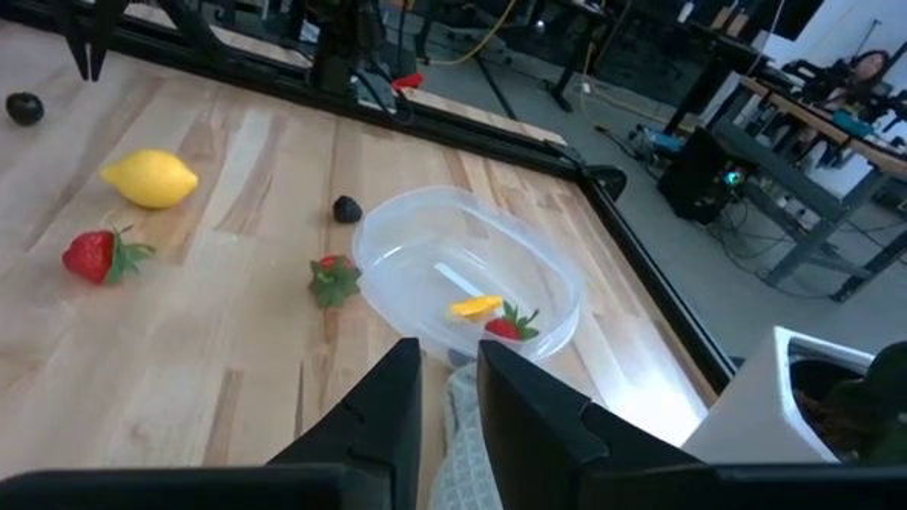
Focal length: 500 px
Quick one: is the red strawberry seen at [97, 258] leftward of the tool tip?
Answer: yes
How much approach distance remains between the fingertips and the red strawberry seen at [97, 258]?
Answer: 0.182 meters
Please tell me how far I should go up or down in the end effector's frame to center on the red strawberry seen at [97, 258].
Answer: down 0.038 meters
